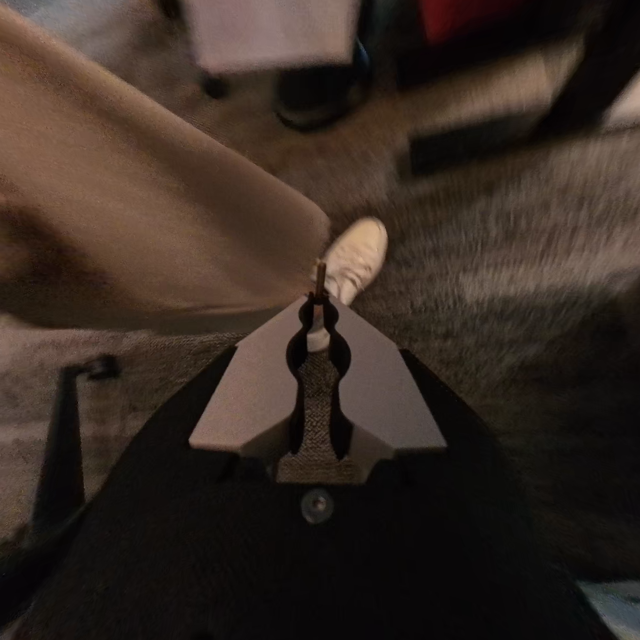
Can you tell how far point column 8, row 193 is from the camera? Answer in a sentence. The camera sees point column 8, row 193 at a depth of 133mm.
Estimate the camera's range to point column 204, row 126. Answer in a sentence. Judging by eye, point column 204, row 126 is 710mm from the camera.
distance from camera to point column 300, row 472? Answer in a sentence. Point column 300, row 472 has a depth from the camera of 533mm.
